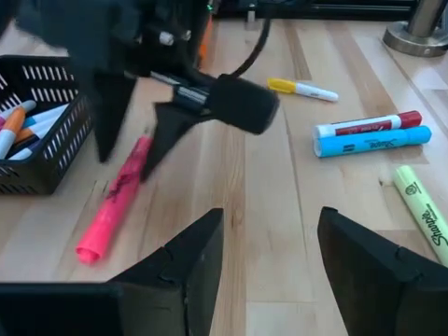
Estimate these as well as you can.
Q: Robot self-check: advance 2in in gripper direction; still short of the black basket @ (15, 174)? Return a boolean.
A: true
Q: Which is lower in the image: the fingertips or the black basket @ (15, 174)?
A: the fingertips
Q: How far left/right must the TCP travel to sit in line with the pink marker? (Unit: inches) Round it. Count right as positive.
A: -4
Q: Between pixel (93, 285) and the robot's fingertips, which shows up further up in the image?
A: the robot's fingertips
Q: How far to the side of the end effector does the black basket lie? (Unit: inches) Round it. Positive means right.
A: -7
